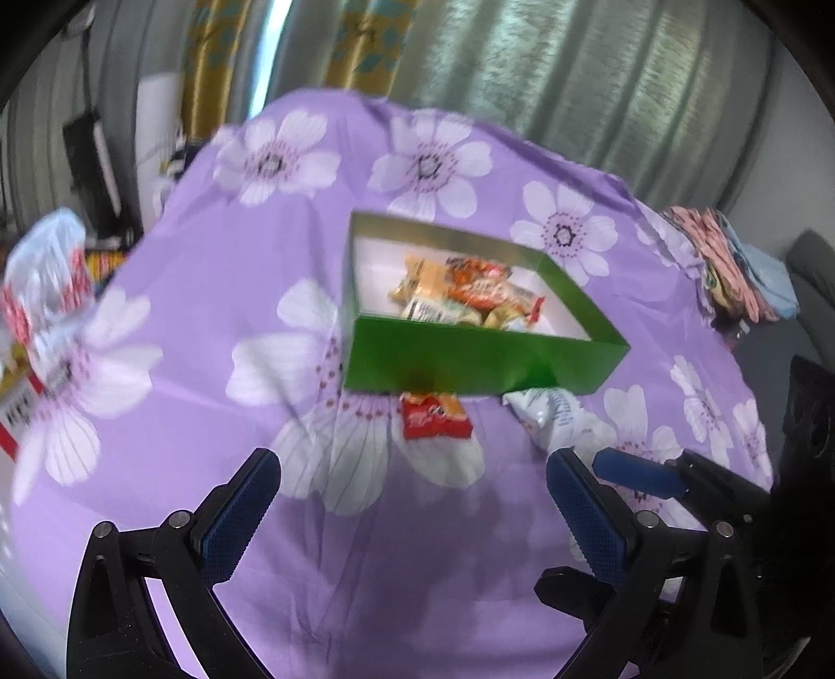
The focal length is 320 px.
To slide the white packet @ (x=556, y=412) away from the centre of the photo, which side of it should you push on, left or right?
1. left
2. right
1
In a horizontally flipped print of this photo, which half, right or left, should you tell a friend to check for the part of the purple flowered cloth @ (x=209, y=444)?
1. right
2. left
1
